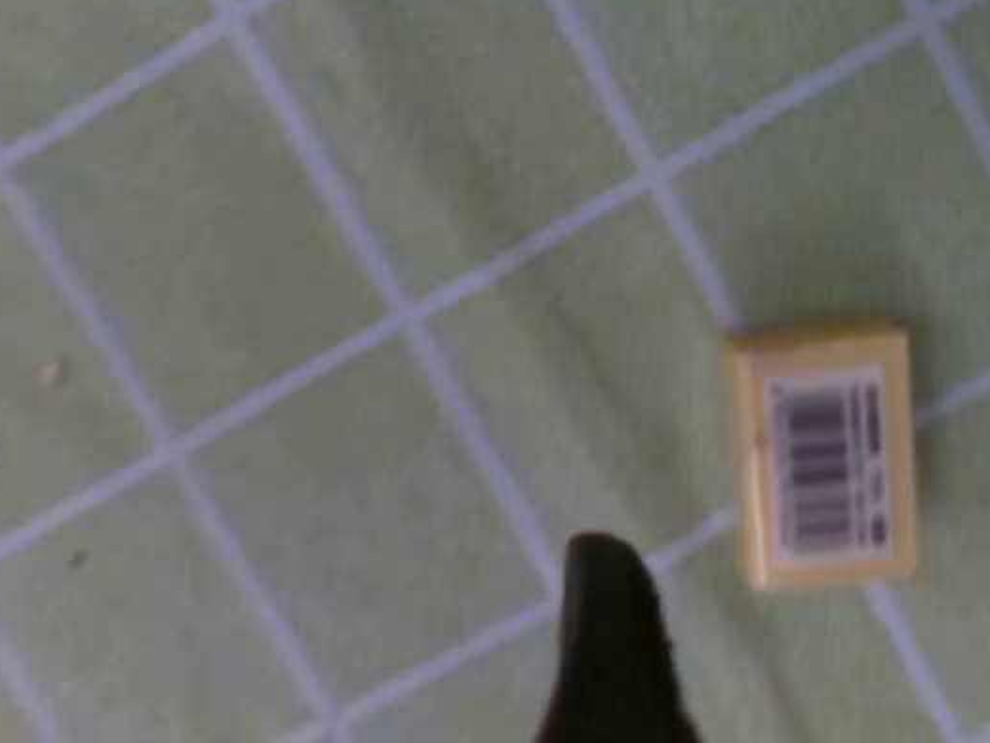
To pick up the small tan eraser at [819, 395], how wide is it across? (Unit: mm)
26 mm.

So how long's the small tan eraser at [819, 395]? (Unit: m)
0.041 m.

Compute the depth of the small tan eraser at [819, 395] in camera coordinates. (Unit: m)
0.182 m.

